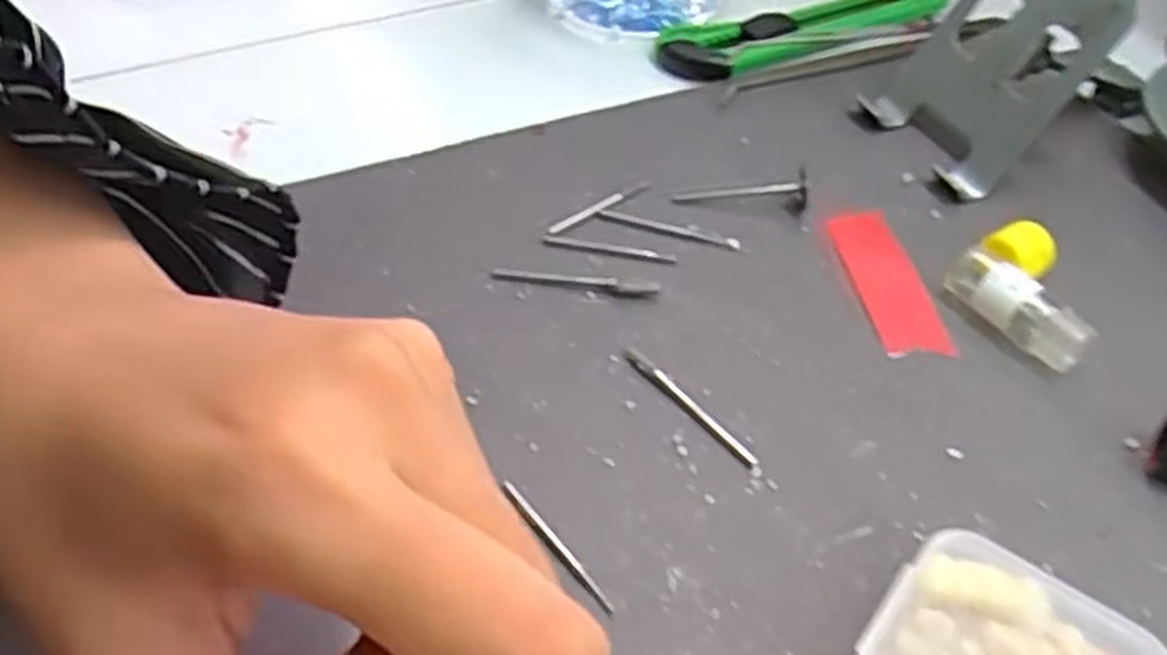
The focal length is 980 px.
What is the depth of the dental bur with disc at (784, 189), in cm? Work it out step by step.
Endpoints: (672, 202), (807, 172)
Actual size ≈ 4.6 cm
Size in pixels = √((807 - 672)² + (202 - 172)²) = 138 px
Depth = focal length × actual size / size in pixels = 980 × 4.6 / 138 = 32.7 cm
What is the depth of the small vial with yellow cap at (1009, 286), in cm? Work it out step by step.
Endpoints: (965, 250), (1087, 348)
Actual size ≈ 4.7 cm
Size in pixels = √((1087 - 965)² + (348 - 250)²) = 156 px
Depth = focal length × actual size / size in pixels = 980 × 4.7 / 156 = 29.5 cm
